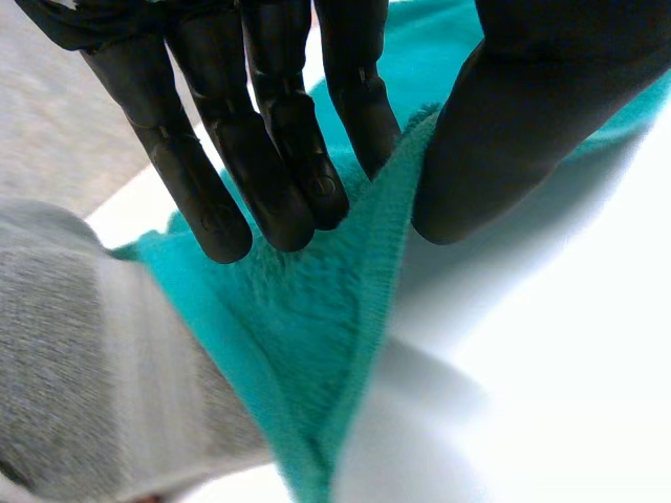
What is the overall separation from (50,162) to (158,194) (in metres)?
0.164

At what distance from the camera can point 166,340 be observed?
195 millimetres

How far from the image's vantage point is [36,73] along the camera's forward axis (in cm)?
55.4

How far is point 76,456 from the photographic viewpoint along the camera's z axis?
173 mm

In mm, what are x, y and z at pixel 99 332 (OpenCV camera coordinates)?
(-107, 35, 184)

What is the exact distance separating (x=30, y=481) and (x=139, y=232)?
0.403m

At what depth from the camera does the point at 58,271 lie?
18.7 centimetres

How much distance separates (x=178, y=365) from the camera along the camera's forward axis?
0.193 meters

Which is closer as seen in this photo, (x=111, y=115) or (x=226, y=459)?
(x=226, y=459)

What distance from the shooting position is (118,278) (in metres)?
0.201

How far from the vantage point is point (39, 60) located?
1.815ft

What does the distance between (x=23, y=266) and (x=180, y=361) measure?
8.0 cm

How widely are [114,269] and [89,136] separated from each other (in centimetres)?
51.9

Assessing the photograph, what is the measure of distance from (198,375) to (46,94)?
0.576 metres

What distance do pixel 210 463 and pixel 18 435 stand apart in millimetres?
78

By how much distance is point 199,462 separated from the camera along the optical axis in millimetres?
187

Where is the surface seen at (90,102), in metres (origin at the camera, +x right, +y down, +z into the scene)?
(-0.363, -0.226, 0.603)

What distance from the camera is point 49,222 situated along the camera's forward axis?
0.288 meters

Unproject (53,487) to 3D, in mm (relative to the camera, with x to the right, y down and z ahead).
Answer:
(-116, 96, 168)

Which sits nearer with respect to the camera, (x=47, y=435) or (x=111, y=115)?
(x=47, y=435)
